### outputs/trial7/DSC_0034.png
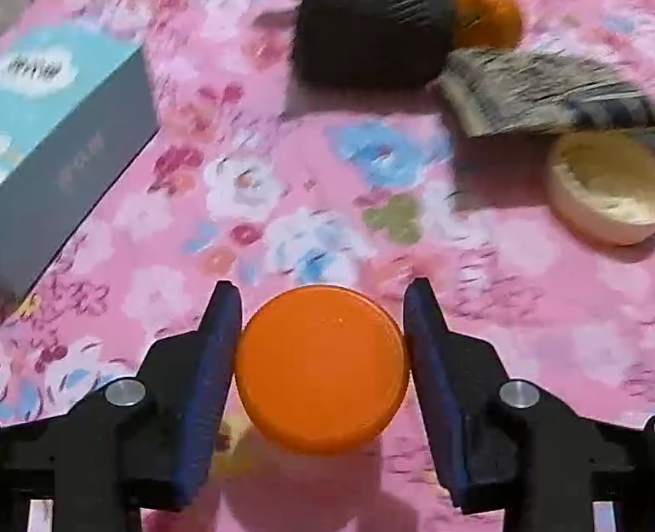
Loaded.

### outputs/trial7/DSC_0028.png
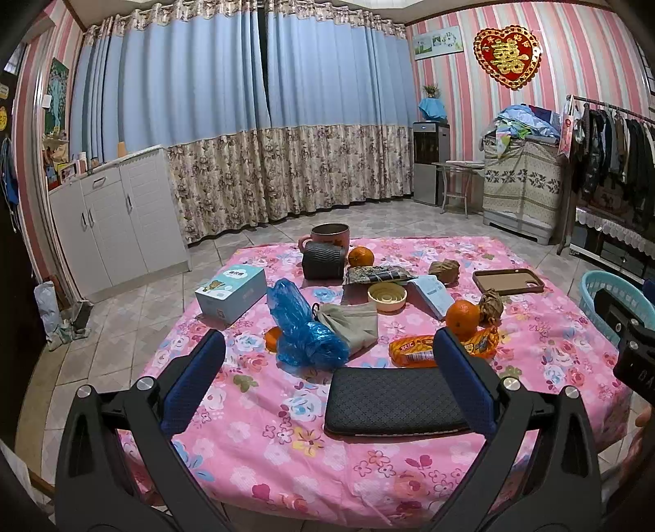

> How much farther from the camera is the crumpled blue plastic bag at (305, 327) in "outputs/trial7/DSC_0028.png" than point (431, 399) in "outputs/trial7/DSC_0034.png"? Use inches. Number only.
7.2
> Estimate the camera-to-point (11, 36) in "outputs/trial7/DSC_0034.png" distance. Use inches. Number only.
11.2
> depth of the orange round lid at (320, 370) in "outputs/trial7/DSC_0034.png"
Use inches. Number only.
4.3
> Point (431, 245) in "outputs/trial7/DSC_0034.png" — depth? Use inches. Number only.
7.8
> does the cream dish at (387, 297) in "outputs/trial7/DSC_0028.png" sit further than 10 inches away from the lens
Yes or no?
Yes
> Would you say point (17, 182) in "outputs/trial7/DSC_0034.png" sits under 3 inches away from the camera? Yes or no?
No
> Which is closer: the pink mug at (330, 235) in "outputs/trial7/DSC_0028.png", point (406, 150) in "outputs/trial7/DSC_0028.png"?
pink mug at (330, 235) in "outputs/trial7/DSC_0028.png"
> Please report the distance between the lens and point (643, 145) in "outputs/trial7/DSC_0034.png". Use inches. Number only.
8.2
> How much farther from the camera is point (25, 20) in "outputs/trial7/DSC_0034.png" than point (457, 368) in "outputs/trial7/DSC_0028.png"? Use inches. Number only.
8.5
